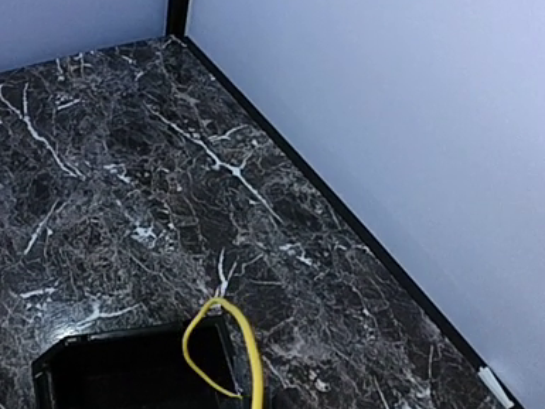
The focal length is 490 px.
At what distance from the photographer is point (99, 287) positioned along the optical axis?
49.4 cm

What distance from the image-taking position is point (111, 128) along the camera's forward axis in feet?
2.155

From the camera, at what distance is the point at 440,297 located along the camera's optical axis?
22.86 inches

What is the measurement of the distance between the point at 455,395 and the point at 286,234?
28.2cm

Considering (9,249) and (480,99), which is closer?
(480,99)

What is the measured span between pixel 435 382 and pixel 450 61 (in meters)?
0.349

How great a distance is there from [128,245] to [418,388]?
0.363m

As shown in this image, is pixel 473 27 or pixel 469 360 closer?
pixel 473 27

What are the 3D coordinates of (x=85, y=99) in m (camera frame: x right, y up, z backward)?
(-0.283, 0.157, -0.686)

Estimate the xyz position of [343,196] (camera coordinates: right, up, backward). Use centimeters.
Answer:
(9.9, 1.2, -67.5)

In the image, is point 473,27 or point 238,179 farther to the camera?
point 238,179

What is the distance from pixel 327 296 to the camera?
55.2cm

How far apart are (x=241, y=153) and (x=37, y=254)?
0.311 metres

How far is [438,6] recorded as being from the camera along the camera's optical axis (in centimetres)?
45.1

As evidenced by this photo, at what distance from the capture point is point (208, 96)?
75.1 centimetres

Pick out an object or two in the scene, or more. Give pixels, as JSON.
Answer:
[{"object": "yellow cable", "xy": [252, 372]}]

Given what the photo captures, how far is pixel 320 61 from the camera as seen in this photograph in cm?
62.2

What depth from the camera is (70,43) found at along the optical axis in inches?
31.12
